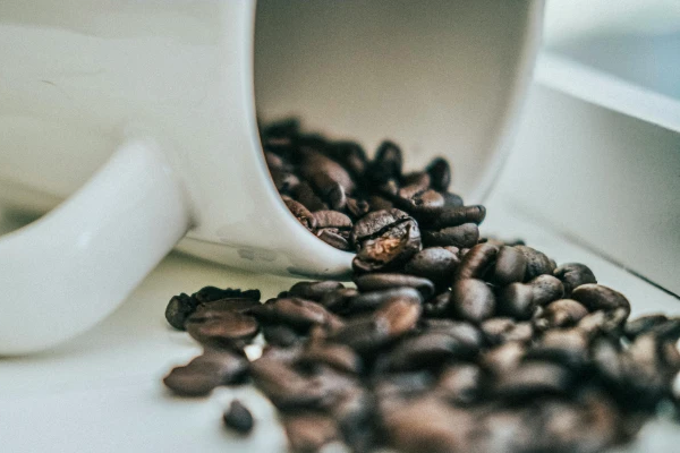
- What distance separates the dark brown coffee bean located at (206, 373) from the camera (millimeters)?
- ~158 millimeters
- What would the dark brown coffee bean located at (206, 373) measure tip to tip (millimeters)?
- ~12 millimeters
